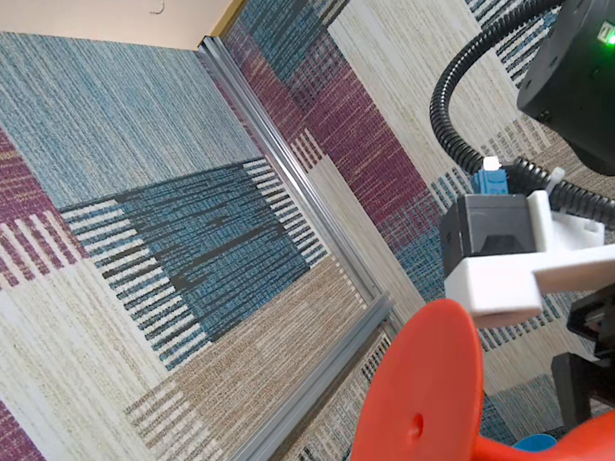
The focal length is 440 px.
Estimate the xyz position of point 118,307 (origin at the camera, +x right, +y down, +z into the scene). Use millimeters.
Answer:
(-212, 88, 550)

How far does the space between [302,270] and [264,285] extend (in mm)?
97

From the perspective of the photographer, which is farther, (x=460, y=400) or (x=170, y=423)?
(x=170, y=423)

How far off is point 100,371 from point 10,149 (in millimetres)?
253

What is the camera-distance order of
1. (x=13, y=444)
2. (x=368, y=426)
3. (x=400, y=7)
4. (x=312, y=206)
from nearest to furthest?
(x=368, y=426) < (x=13, y=444) < (x=400, y=7) < (x=312, y=206)

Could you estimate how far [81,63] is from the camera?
0.694 m

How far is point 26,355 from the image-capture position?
46.9 cm

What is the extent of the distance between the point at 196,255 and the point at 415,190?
38.1 cm

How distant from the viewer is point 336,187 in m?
0.863

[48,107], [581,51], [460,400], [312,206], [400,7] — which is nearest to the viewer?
[460,400]

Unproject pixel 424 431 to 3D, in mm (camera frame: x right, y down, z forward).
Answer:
(33, 52, 112)

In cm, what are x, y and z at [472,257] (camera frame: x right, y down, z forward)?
(6.1, 0.9, 15.3)

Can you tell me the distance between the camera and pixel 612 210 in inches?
6.01

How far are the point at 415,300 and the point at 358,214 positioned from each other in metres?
0.194

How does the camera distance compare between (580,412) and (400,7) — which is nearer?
(580,412)

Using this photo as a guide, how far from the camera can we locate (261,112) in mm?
896

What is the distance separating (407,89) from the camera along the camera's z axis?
730 mm

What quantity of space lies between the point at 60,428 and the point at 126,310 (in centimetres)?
13.7

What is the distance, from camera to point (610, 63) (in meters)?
0.170

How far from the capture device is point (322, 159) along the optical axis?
86.3cm

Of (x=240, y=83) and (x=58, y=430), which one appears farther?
(x=240, y=83)

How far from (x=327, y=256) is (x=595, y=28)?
70.3 centimetres

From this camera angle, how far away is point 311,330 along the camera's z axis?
0.734 metres
